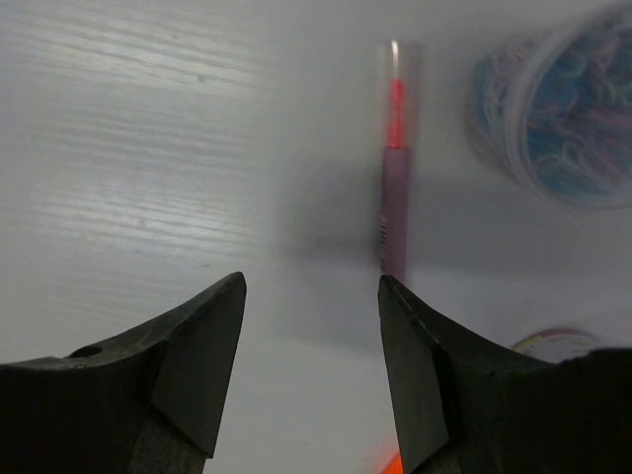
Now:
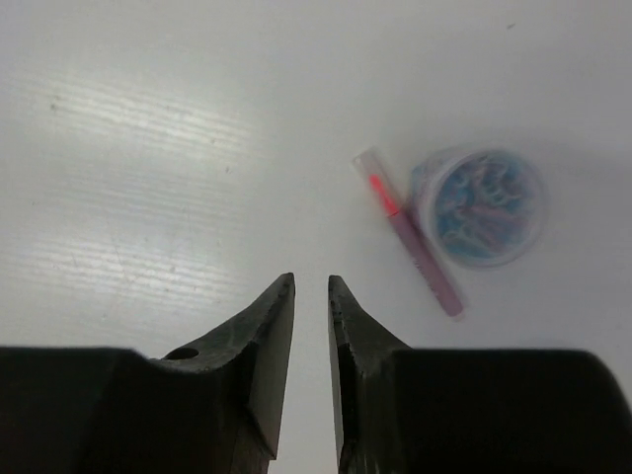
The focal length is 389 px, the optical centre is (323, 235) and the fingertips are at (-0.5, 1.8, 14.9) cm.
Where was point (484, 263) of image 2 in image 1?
[596, 203]
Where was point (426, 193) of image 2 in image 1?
[510, 94]
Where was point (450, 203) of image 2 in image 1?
[550, 109]
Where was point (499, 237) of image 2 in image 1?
[622, 162]
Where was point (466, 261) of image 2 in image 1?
[570, 200]
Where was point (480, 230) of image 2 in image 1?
[595, 151]
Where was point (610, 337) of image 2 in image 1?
out of view
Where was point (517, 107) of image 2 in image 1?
out of view
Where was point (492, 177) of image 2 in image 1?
[624, 58]
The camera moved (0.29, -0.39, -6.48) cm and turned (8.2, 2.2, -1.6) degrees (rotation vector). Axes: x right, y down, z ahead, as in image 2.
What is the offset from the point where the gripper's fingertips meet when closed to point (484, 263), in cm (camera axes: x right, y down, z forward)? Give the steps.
Match in image 1: (596, 203)
Lens distortion: small
Corrected for the turn = (596, 203) rotated by (-8.2, -2.2, 1.6) degrees = (574, 266)
Parallax in x = 574 − 484 = 90 px
Pixels from centre = 574 − 323 = 251 px
Depth = (focal length × move right − pixels from centre × move ahead) / parallax = (389 × 0.29 − 251 × (-6.48)) / 90 = (112.81 − (-1626.48)) / 90 = 1739.29 / 90 = 19.3 cm
Right of the camera = (x − centre x) × depth / focal length = (484 − 323) × 19.3 / 389 = 8.0 cm
Down from the camera = (y − centre y) × depth / focal length = (263 − 235) × 19.3 / 389 = 1.4 cm
Offset = (right, down, depth) − fingertips = (8.0, 1.4, 19.3) − (-0.5, 1.8, 14.9) = (8.5, -0.4, 4.4) cm
Between the fingers? no
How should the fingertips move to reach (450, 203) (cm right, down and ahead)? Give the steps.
Match in image 1: (550, 109)
Lens distortion: small
Corrected for the turn = (550, 109) rotated by (-8.2, -2.2, 1.6) degrees = (526, 176)
Parallax in x = 526 − 450 = 76 px
Pixels from centre = 526 − 323 = 203 px
Depth = (focal length × move right − pixels from centre × move ahead) / parallax = (389 × 0.29 − 203 × (-6.48)) / 76 = (112.81 − (-1315.44)) / 76 = 1428.25 / 76 = 18.8 cm
Right of the camera = (x − centre x) × depth / focal length = (450 − 323) × 18.8 / 389 = 6.1 cm
Down from the camera = (y − centre y) × depth / focal length = (203 − 235) × 18.8 / 389 = -1.5 cm
Offset = (right, down, depth) − fingertips = (6.1, -1.5, 18.8) − (-0.5, 1.8, 14.9) = (6.6, -3.3, 3.9) cm
Between the fingers? no
